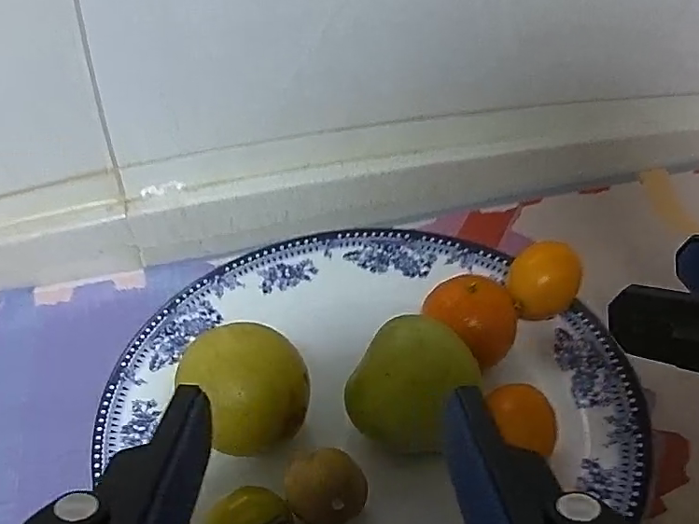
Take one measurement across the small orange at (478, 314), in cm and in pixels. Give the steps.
Real span ≈ 3.9 cm
Edges: (443, 281), (511, 345)
Span in the image = sqrt((511 - 443)^2 + (345 - 281)^2) = 93 px
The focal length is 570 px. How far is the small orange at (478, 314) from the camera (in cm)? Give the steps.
Distance = focal length * real span / span in the image = 570 * 3.9 / 93 = 23.9 cm
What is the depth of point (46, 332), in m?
0.26
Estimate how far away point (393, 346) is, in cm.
19.1
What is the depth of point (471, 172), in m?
0.30
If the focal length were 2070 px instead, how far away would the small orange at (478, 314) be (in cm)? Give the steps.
Distance = focal length * real span / span in the image = 2070 * 3.9 / 93 = 86.8 cm
